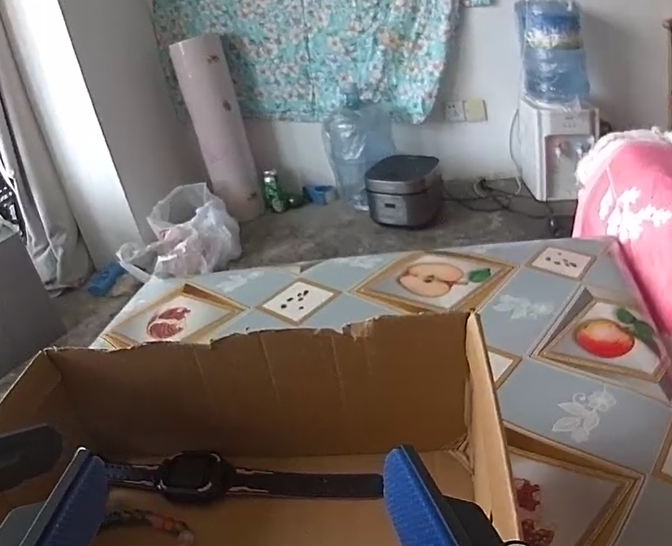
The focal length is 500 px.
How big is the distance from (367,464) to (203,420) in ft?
0.38

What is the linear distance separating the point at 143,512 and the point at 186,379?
3.91 inches

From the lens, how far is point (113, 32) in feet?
5.21

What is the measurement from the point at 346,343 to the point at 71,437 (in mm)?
219

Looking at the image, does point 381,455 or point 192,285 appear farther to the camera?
point 192,285

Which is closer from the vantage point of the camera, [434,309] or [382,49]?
[434,309]

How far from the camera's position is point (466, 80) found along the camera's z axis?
5.910 feet

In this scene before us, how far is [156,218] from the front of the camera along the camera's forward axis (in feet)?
5.65

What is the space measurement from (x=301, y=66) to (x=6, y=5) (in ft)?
3.76

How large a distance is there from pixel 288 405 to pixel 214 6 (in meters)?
1.92

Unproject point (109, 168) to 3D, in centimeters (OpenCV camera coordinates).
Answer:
(-78.1, -38.8, 160.7)

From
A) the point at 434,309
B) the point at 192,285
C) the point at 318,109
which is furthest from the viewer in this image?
the point at 318,109

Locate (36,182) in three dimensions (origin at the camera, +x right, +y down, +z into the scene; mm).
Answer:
(-1069, -363, 1565)

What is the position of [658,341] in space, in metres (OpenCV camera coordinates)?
(0.288, 0.049, 0.371)

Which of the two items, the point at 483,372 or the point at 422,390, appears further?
the point at 422,390

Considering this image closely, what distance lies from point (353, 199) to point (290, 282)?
1.40m

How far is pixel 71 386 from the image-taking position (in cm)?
31.7

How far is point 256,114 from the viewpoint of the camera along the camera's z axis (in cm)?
198.6

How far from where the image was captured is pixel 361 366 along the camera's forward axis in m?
0.29

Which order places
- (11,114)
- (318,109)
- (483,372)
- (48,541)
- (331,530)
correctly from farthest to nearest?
(318,109) > (11,114) > (331,530) > (483,372) > (48,541)

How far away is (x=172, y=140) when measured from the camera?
195.2 centimetres

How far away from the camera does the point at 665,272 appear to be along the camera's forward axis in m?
0.44

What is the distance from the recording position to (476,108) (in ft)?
6.07
